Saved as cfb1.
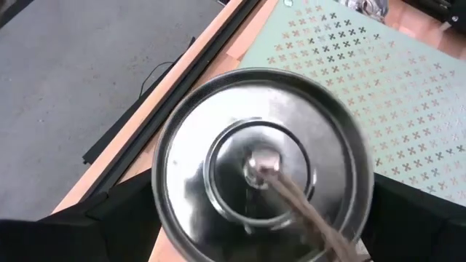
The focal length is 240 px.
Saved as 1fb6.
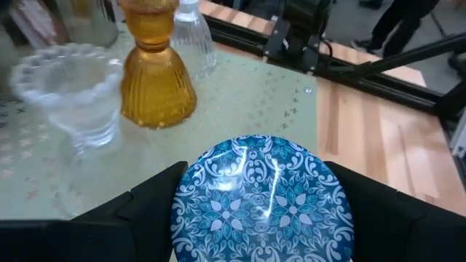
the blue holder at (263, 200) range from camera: 85 mm
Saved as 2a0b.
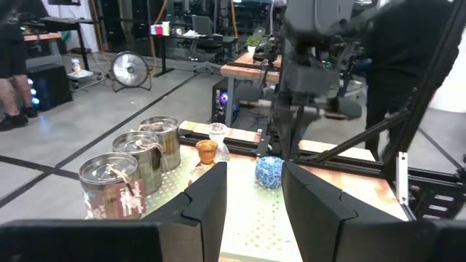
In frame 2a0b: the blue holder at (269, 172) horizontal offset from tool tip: right by 55 mm
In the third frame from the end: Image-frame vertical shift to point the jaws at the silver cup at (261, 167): up
